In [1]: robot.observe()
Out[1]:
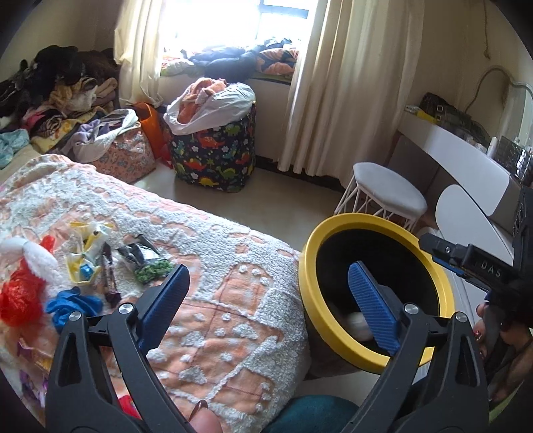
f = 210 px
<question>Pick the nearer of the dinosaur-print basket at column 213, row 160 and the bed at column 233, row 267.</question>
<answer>the bed</answer>
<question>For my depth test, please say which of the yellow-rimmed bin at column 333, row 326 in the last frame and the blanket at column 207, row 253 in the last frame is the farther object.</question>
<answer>the blanket</answer>
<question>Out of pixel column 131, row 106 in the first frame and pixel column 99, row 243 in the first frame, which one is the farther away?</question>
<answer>pixel column 131, row 106 in the first frame</answer>
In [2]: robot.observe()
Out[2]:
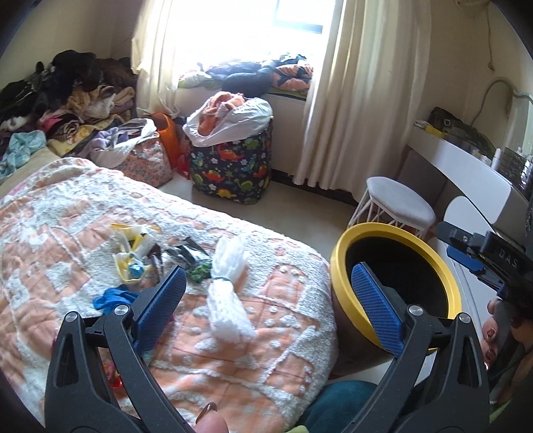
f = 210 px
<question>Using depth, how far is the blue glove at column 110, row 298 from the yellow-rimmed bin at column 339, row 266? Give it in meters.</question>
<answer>approximately 0.283 m</answer>
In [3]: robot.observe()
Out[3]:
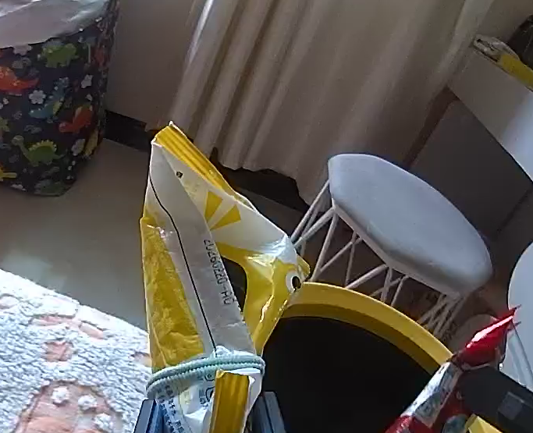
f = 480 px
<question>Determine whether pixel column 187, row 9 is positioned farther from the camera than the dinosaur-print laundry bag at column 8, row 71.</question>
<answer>yes</answer>
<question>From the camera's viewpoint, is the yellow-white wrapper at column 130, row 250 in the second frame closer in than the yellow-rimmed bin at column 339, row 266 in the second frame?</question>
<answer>yes</answer>
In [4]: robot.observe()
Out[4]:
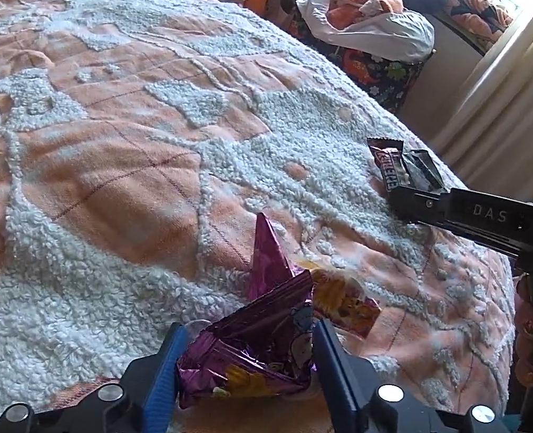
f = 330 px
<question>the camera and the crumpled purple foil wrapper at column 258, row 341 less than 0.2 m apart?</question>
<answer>yes</answer>
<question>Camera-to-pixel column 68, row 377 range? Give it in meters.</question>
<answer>approximately 0.089 m</answer>
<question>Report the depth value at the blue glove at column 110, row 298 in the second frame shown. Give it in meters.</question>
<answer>approximately 0.147 m</answer>
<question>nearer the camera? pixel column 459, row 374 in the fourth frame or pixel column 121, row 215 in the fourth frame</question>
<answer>pixel column 121, row 215 in the fourth frame</answer>
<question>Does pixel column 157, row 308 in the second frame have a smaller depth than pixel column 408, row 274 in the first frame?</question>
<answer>yes</answer>
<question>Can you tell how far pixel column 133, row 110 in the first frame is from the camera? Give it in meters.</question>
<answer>approximately 1.047 m</answer>
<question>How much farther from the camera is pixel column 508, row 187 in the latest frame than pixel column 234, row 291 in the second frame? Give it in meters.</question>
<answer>0.907 m</answer>
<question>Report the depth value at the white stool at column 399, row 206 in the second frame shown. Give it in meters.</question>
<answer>approximately 0.654 m</answer>
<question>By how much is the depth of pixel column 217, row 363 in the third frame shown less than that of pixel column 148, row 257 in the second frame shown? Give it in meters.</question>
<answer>0.109 m</answer>
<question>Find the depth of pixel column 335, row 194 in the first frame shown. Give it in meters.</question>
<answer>approximately 1.403 m</answer>
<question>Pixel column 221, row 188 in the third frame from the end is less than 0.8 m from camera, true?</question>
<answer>no</answer>
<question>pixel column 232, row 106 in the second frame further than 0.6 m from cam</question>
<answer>yes</answer>
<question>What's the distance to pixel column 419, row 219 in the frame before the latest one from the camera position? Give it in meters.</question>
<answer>approximately 0.823 m</answer>
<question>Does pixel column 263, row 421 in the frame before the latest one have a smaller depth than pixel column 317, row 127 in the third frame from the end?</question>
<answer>yes</answer>
